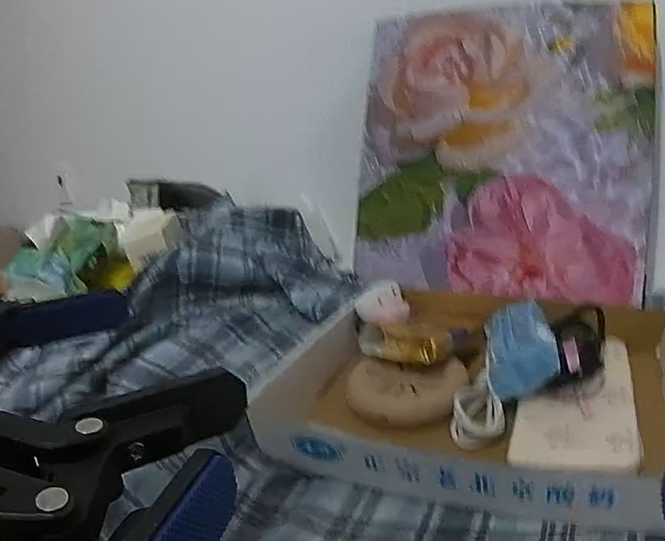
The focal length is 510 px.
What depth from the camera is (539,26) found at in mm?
414

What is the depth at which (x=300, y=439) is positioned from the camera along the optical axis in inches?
10.39

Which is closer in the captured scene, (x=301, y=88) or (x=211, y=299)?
(x=211, y=299)

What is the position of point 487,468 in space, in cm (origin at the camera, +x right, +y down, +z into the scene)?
(6.7, 8.9, 20.8)

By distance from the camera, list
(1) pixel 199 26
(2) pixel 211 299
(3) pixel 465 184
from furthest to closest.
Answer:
1. (1) pixel 199 26
2. (2) pixel 211 299
3. (3) pixel 465 184

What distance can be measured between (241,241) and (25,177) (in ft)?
3.252

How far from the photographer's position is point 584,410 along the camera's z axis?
0.258m

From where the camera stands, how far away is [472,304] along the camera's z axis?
15.14 inches

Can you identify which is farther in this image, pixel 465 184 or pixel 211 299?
pixel 211 299

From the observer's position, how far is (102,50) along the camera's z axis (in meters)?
0.854

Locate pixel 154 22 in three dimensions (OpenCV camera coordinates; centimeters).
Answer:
(-32.1, -41.5, 75.6)

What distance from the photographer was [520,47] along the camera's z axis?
42.7cm

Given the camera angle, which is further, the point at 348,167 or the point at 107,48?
the point at 107,48

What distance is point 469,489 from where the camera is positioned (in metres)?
0.219

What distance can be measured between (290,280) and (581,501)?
33.6 centimetres

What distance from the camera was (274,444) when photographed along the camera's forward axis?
0.280 meters

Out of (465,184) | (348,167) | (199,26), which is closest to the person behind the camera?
(465,184)

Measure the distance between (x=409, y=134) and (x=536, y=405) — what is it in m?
0.319

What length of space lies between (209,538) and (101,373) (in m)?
0.365

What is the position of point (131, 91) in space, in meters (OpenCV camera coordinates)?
(-0.377, -0.320, 0.832)

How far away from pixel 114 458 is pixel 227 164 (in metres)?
0.676

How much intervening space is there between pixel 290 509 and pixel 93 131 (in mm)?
923

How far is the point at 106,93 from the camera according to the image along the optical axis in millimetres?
876
